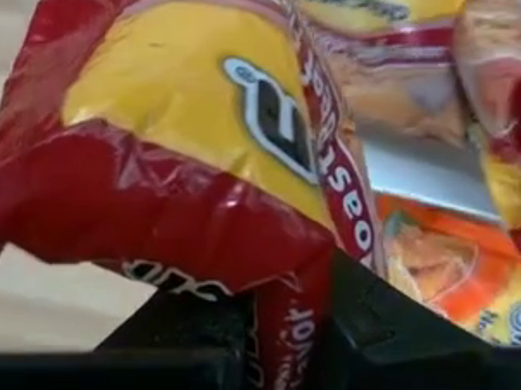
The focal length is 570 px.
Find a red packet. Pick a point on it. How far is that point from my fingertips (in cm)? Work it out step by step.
Where the fingertips would meet: pixel (268, 238), depth ~ 10.9 cm
Red packet: pixel (182, 130), depth ~ 7.0 cm
Ahead = object depth - fingertip depth = 7.0 - 10.9 = -3.9 cm
Right of the fingertips ~ -1.4 cm
Down from the fingertips ~ -2.0 cm
Straight-line distance = sqrt(ahead**2 + right**2 + down**2) = sqrt((-3.9)**2 + (-1.4)**2 + (-2.0)**2) = 4.6 cm
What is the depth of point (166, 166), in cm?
6.6
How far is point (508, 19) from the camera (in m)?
0.204
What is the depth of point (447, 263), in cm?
31.5
